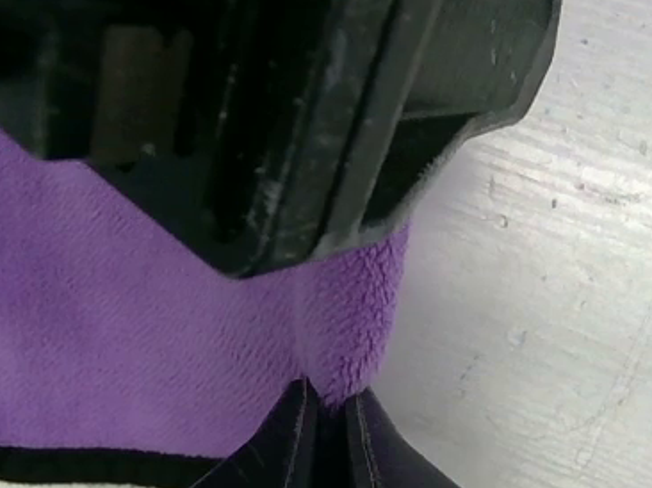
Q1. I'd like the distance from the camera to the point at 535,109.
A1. 186 mm

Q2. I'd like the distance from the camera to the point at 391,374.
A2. 189 mm

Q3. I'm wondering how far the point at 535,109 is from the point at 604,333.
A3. 62 mm

